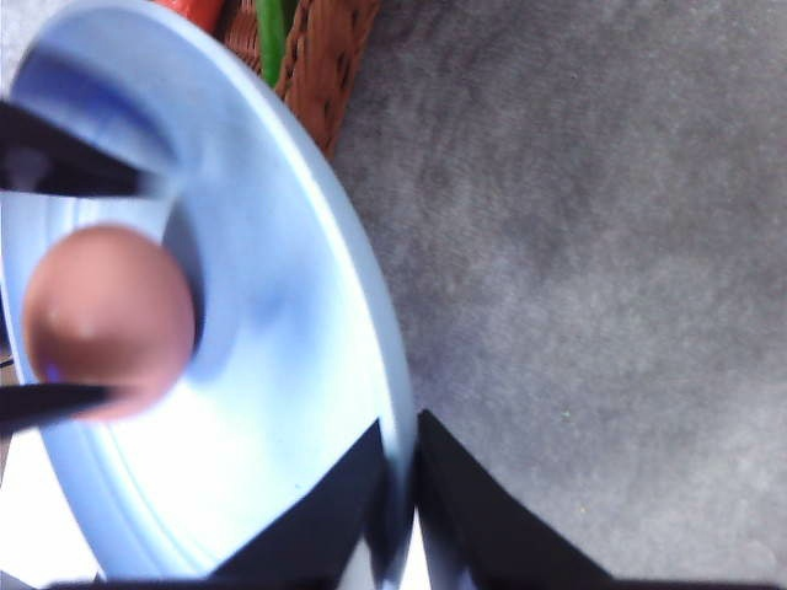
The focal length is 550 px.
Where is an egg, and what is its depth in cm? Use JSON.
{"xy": [107, 307], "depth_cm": 15.3}
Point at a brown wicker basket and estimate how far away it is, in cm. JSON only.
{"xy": [328, 33], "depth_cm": 22.3}
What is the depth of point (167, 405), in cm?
19.4
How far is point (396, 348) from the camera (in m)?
0.096
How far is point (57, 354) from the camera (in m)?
0.153
